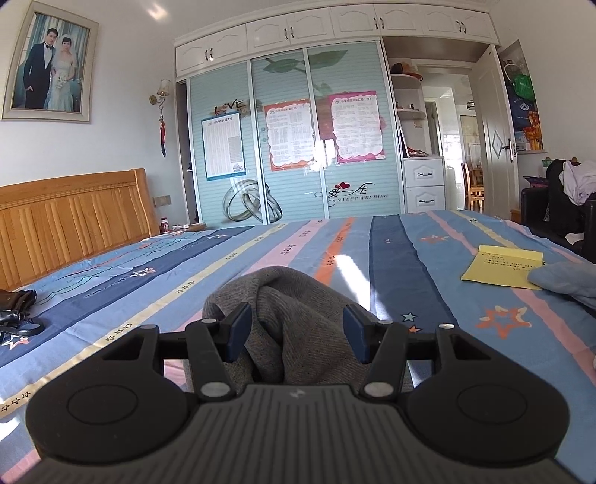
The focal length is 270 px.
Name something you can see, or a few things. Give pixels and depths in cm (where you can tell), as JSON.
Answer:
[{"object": "crumpled grey knitted garment", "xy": [287, 317]}, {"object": "blue striped star-patterned bedsheet", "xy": [402, 260], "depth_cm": 78.9}]

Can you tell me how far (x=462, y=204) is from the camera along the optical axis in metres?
4.132

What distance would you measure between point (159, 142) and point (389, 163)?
2.130m

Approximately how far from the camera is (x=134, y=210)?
1758 mm

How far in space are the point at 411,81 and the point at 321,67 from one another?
0.939 meters

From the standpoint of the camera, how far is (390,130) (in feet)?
7.446

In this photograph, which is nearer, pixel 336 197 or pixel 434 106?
pixel 336 197

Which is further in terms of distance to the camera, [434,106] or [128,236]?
[434,106]

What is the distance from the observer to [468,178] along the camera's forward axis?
13.646 feet

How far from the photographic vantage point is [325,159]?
2.454 meters

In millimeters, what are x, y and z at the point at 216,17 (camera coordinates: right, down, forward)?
(-851, -2328, 2077)

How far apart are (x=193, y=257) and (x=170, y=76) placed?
2.358 meters

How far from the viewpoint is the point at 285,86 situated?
2351 millimetres

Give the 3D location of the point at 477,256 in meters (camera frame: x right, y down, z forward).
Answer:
(0.514, 0.041, 0.687)

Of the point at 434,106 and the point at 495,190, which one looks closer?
the point at 495,190

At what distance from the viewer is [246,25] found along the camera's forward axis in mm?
2186

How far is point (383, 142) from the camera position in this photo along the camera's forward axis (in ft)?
7.577

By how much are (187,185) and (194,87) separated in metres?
1.076
